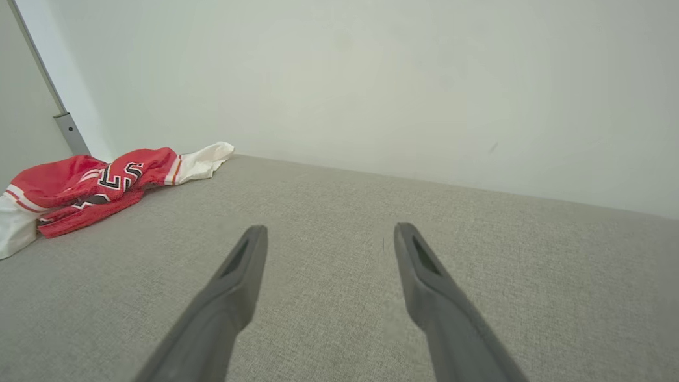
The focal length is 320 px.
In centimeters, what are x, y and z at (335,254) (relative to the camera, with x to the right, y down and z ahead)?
(-0.3, 5.6, 28.1)

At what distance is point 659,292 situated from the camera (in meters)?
0.221

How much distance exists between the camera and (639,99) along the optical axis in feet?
1.275

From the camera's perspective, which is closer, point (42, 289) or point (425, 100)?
point (42, 289)

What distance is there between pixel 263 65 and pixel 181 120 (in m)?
0.321

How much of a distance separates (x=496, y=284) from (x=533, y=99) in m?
0.326

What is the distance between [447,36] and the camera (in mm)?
458

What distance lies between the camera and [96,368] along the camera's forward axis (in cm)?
21.4

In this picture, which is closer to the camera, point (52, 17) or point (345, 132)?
point (345, 132)

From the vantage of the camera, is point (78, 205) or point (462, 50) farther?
point (462, 50)

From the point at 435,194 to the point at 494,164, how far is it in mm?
192

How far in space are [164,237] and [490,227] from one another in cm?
33.0

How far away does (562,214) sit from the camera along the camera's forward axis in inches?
12.89

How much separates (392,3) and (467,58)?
137mm

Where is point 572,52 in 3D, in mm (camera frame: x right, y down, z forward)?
(297, -176, 401)

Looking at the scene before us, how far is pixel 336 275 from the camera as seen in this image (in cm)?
25.8

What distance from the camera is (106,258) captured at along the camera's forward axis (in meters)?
0.314

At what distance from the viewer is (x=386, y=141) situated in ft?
1.893

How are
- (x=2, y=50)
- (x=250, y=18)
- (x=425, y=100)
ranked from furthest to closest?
(x=2, y=50) → (x=250, y=18) → (x=425, y=100)

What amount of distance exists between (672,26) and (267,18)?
1.872 ft

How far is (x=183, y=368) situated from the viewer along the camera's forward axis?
60 millimetres

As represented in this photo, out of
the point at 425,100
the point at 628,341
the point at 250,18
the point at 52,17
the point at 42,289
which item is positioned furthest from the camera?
the point at 52,17

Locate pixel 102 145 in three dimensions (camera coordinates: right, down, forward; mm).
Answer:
(-785, -153, 1053)
